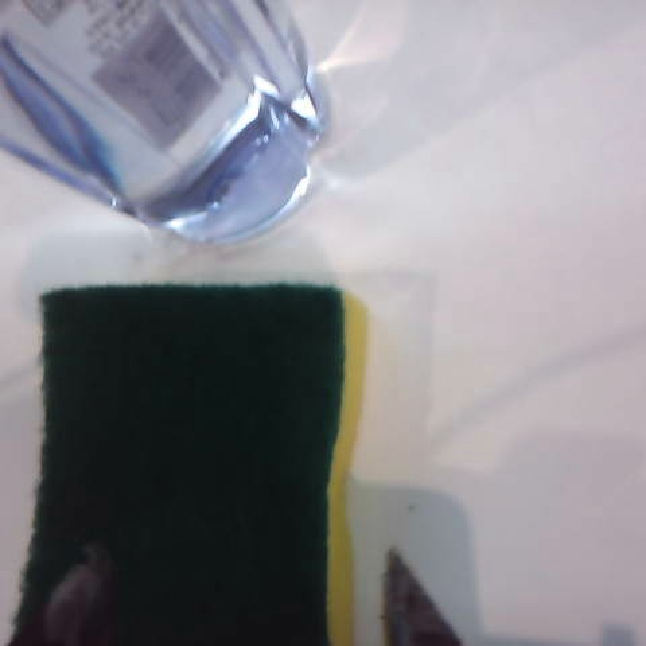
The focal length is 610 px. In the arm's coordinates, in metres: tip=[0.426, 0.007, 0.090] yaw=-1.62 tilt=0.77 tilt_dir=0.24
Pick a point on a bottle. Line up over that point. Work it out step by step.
Bottle: at (182, 121)
Where the gripper would land: (325, 520)
Gap right in the picture ≈ -0.016 m
Gap up in the picture ≈ 0.074 m
Picture right, in the arm's axes = (cos(yaw), sin(yaw)) = (cos(-1.62), sin(-1.62)) = (-0.049, -0.999)
Picture up, in the arm's axes = (-sin(yaw), cos(yaw)) = (0.999, -0.049)
Move = gap right · picture right + gap up · picture up = -0.016 · (-0.049, -0.999) + 0.074 · (0.999, -0.049) = (0.075, 0.012) m
New position = tip + move = (0.426, 0.007) + (0.075, 0.012) = (0.501, 0.019) m
Length of the move = √(0.075² + 0.012²) = 0.076 m
Lined up before moving (within 0.02 m)? 0.076 ≥ 0.02, so no
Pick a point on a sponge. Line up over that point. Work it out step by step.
Sponge: at (195, 459)
Where the gripper would land: (325, 520)
Gap right in the picture ≈ -0.029 m
Gap up in the picture ≈ 0.013 m
Picture right, in the arm's axes = (cos(yaw), sin(yaw)) = (cos(-1.62), sin(-1.62)) = (-0.049, -0.999)
Picture up, in the arm's axes = (-sin(yaw), cos(yaw)) = (0.999, -0.049)
Move = gap right · picture right + gap up · picture up = -0.029 · (-0.049, -0.999) + 0.013 · (0.999, -0.049) = (0.014, 0.028) m
New position = tip + move = (0.426, 0.007) + (0.014, 0.028) = (0.440, 0.035) m
Length of the move = √(0.014² + 0.028²) = 0.031 m
Lined up before moving (within 0.02 m)? 0.031 ≥ 0.02, so no
